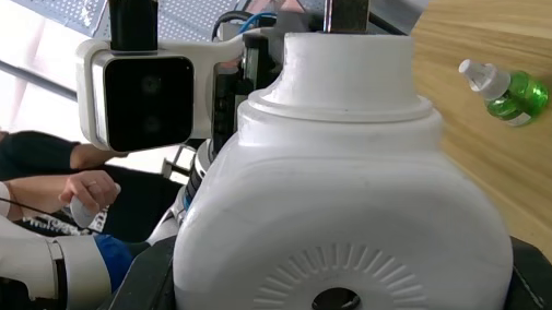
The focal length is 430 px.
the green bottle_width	40 millimetres
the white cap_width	26 millimetres
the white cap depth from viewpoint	382 millimetres
